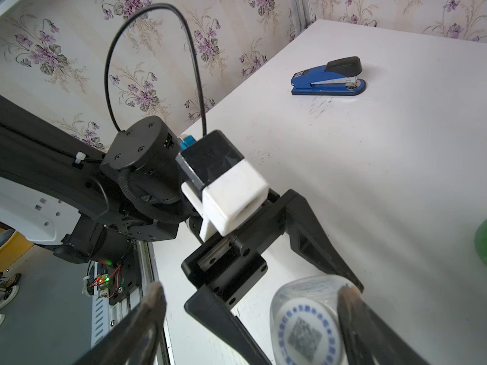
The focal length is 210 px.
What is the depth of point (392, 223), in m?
0.27
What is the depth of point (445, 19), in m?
0.40
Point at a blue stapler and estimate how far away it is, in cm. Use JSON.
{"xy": [331, 79], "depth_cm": 41.9}
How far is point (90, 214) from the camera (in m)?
0.22
